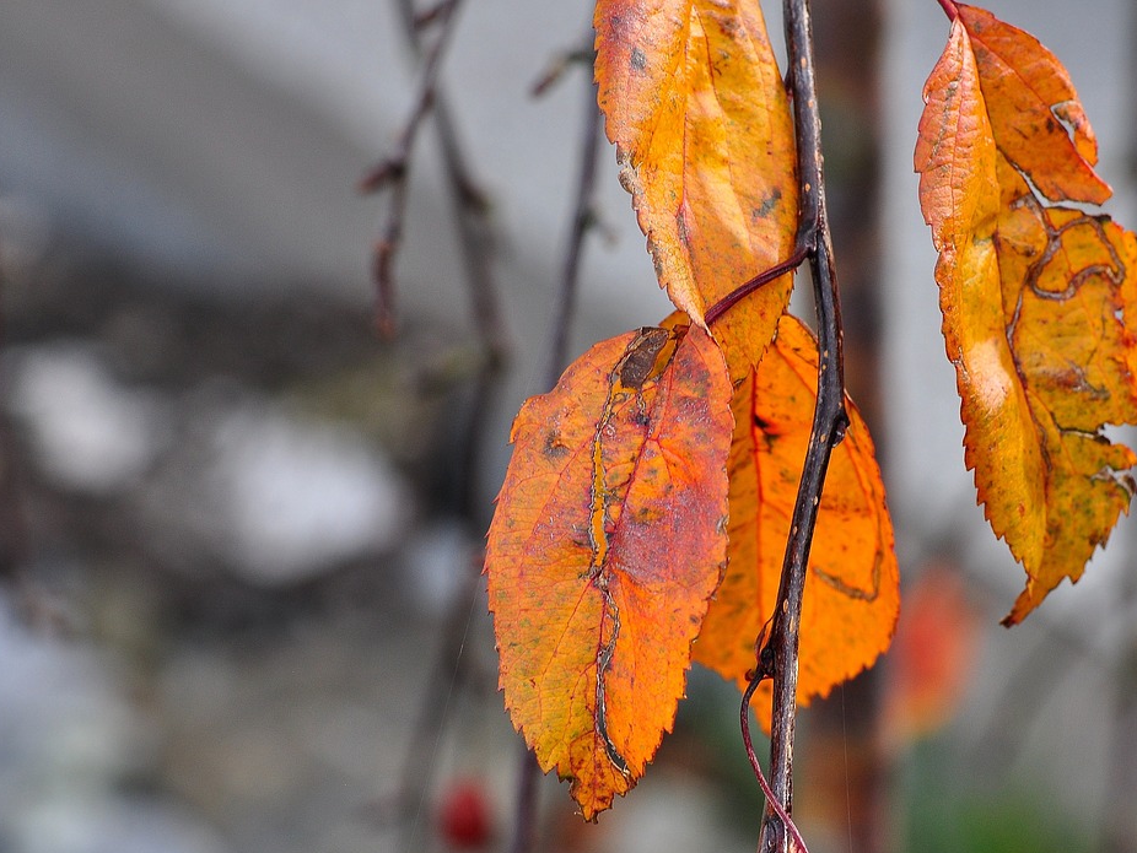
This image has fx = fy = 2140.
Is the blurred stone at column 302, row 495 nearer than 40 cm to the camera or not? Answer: no
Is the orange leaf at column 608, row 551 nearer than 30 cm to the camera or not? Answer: yes
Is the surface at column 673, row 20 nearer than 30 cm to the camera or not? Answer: yes
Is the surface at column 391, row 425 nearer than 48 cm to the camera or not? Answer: no
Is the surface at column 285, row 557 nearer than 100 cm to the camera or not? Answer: yes
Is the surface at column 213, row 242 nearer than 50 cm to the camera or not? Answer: no
